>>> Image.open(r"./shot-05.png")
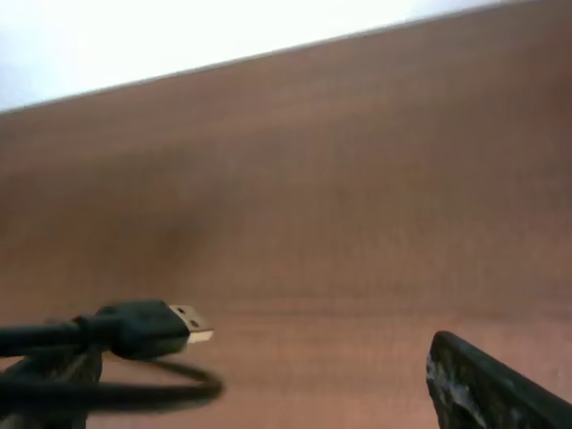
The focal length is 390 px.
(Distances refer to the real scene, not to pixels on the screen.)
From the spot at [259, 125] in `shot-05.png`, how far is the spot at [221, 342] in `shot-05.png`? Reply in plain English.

The distance from the spot at [259, 125] in `shot-05.png` to the spot at [221, 342] in `shot-05.png` is 0.292 m.

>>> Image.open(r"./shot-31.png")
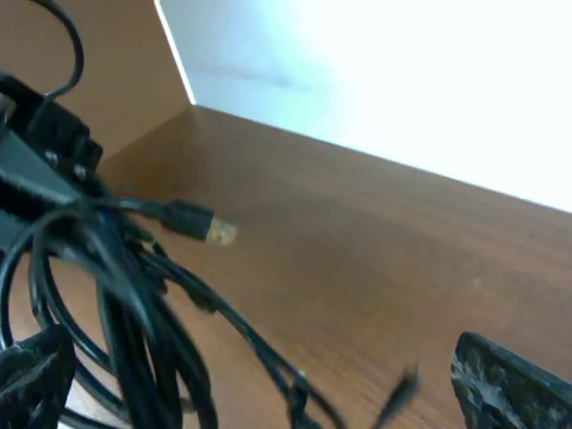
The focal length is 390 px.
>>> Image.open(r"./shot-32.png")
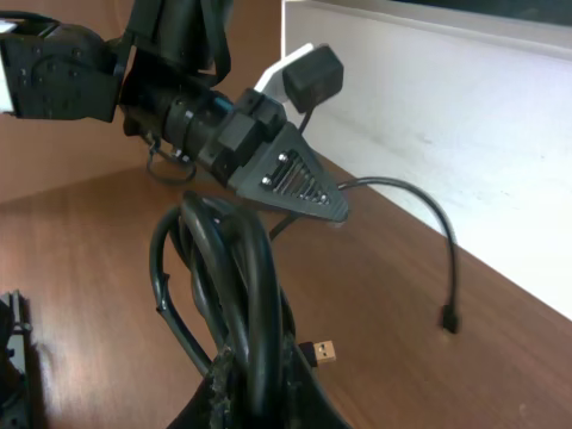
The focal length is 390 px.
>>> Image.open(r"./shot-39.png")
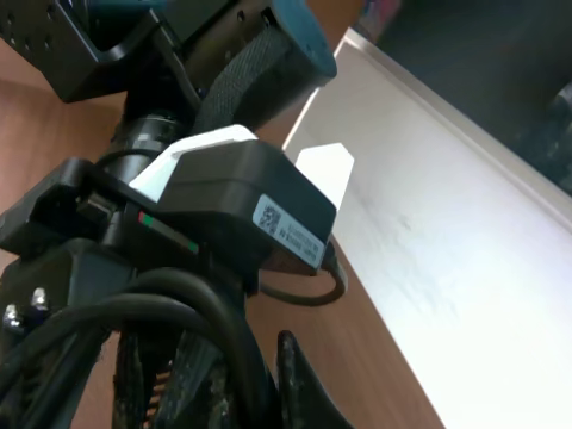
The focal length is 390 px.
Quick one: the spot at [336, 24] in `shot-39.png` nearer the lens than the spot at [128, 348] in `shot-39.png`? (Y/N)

N

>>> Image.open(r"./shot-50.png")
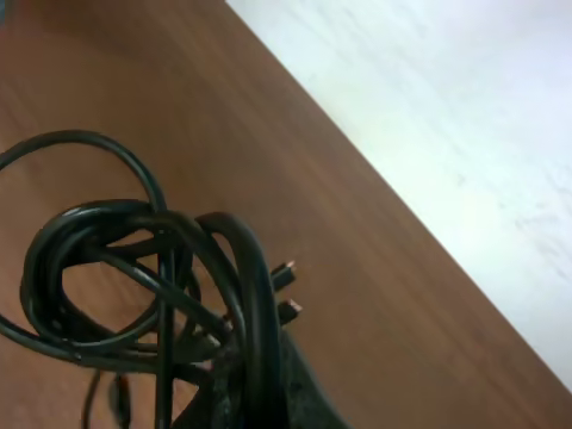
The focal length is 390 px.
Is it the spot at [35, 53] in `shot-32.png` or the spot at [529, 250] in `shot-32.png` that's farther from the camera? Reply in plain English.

Between the spot at [35, 53] in `shot-32.png` and the spot at [529, 250] in `shot-32.png`, the object deeper in the scene is the spot at [529, 250] in `shot-32.png`.

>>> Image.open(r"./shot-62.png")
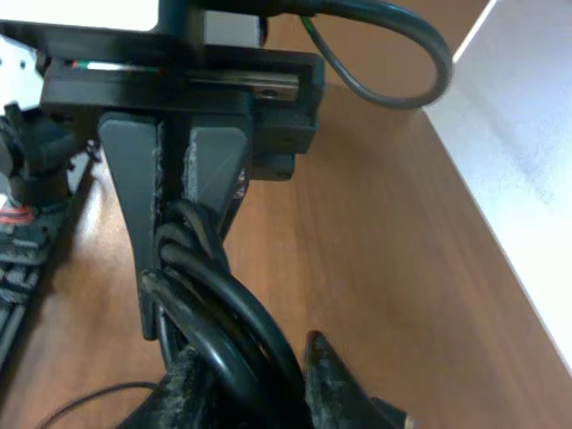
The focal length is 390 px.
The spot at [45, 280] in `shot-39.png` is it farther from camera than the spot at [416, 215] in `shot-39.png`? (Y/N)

N

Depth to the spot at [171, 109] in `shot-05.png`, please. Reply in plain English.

Measured from the camera, the spot at [171, 109] in `shot-05.png` is 0.596 m away.

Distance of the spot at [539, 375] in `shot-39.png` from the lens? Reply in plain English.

Seen from the camera, the spot at [539, 375] in `shot-39.png` lies at a depth of 0.562 m.

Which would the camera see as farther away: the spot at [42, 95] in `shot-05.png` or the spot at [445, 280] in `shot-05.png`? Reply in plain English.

Comparing how far the spot at [42, 95] in `shot-05.png` and the spot at [445, 280] in `shot-05.png` are from the camera, the farther is the spot at [42, 95] in `shot-05.png`.

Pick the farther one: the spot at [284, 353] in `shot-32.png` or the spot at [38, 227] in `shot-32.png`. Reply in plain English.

Ranking the spot at [284, 353] in `shot-32.png` and the spot at [38, 227] in `shot-32.png` by depth, the farther comes out as the spot at [38, 227] in `shot-32.png`.

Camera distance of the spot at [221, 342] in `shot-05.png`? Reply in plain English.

The scene depth at the spot at [221, 342] in `shot-05.png` is 0.419 m.

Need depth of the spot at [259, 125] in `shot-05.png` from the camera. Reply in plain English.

The camera is separated from the spot at [259, 125] in `shot-05.png` by 0.540 m.

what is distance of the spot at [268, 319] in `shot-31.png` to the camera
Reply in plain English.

The depth of the spot at [268, 319] in `shot-31.png` is 0.562 m.

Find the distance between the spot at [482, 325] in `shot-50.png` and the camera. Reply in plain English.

Looking through the camera, the spot at [482, 325] in `shot-50.png` is about 0.557 m away.

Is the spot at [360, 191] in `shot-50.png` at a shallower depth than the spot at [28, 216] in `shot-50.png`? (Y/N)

N

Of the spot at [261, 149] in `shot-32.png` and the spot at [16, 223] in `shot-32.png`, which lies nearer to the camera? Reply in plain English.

Of the spot at [261, 149] in `shot-32.png` and the spot at [16, 223] in `shot-32.png`, the one in front from the camera's view is the spot at [261, 149] in `shot-32.png`.

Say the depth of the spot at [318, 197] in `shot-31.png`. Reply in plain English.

The spot at [318, 197] in `shot-31.png` has a depth from the camera of 0.742 m.

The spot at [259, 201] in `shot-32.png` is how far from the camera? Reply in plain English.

The z-distance from the camera to the spot at [259, 201] in `shot-32.png` is 0.278 m.

